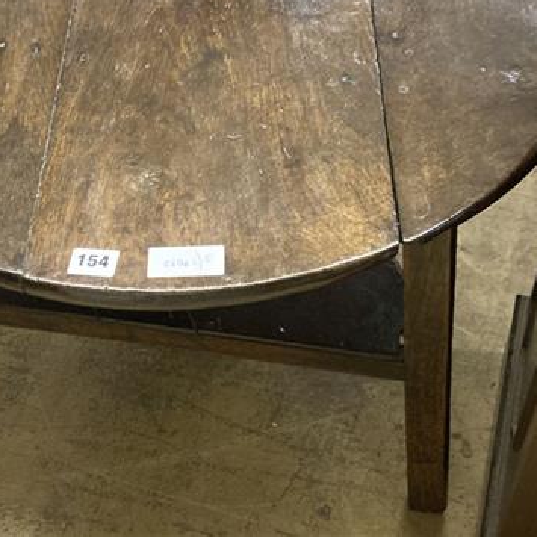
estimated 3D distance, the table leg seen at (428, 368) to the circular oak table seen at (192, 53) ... 40 centimetres
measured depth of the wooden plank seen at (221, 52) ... 134 centimetres
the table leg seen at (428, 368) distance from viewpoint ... 145 centimetres
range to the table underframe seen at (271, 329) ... 151 centimetres
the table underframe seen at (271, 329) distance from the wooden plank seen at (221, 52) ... 32 centimetres
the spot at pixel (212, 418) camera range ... 174 centimetres
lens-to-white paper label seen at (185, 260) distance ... 119 centimetres
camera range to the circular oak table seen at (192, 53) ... 134 centimetres
